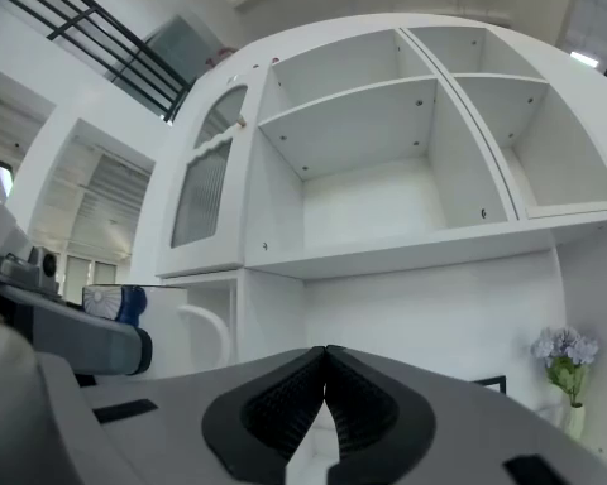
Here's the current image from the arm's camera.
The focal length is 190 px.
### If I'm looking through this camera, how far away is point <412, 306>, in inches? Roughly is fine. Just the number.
15

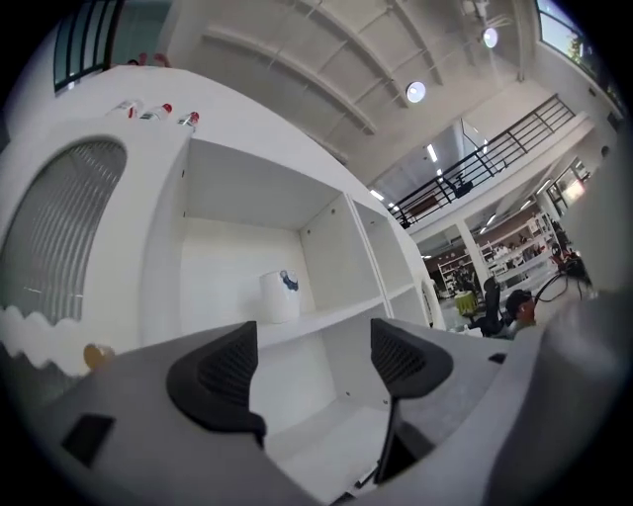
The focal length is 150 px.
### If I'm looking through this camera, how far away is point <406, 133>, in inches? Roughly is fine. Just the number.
158

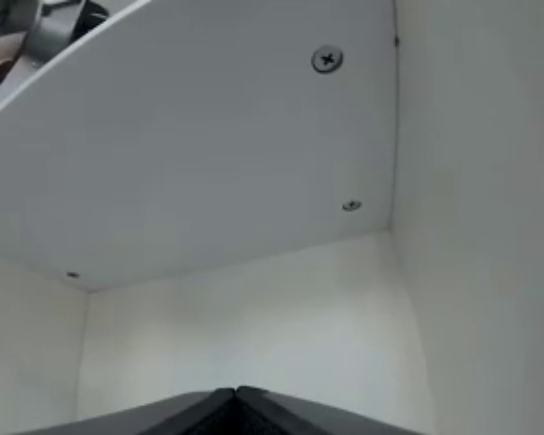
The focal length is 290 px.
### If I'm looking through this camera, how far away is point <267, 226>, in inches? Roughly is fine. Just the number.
10

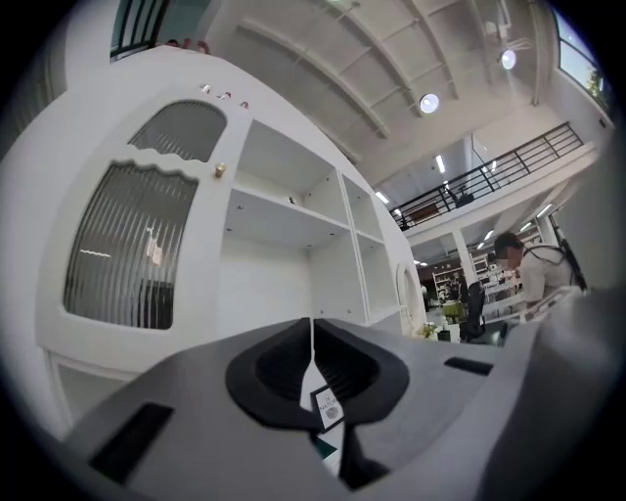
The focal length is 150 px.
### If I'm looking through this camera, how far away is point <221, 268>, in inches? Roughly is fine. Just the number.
17

